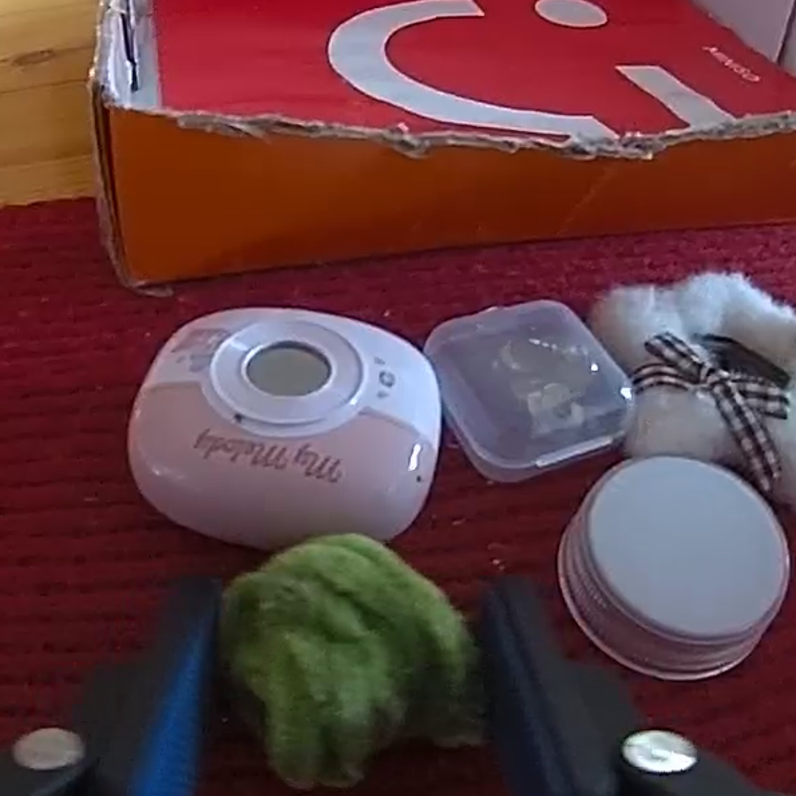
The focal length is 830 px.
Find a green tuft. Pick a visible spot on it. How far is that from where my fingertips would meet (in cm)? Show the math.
Where the fingertips would meet: at (349, 599), depth ≈ 13.1 cm
Green tuft: at (343, 673), depth ≈ 10.2 cm
Ahead = object depth - fingertip depth = 10.2 - 13.1 = -2.9 cm
Right of the fingertips ≈ -0.1 cm
Down from the fingertips ≈ 0.3 cm
Straight-line distance = √(ahead² + right² + down²) = √((-2.9)² + (-0.1)² + 0.3²) = 2.9 cm
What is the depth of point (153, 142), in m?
0.153
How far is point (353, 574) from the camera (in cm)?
10.9
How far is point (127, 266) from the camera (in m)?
0.180
